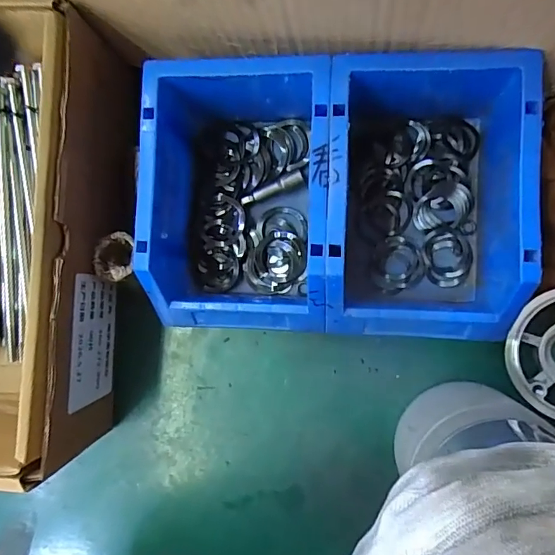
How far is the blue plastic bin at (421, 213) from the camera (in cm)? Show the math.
Endpoints: (439, 51), (439, 339)
Real size ≈ 17.1 cm
Size in pixels = 339 - 51 = 288 px
Focal length ≈ 470 px
Distance = focal length × real size / size in pixels = 470 × 17.1 / 288 = 27.9 cm
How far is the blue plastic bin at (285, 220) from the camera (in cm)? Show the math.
Endpoints: (231, 58), (231, 328)
Real size ≈ 16.6 cm
Size in pixels = 328 - 58 = 270 px
Distance = focal length × real size / size in pixels = 470 × 16.6 / 270 = 28.9 cm
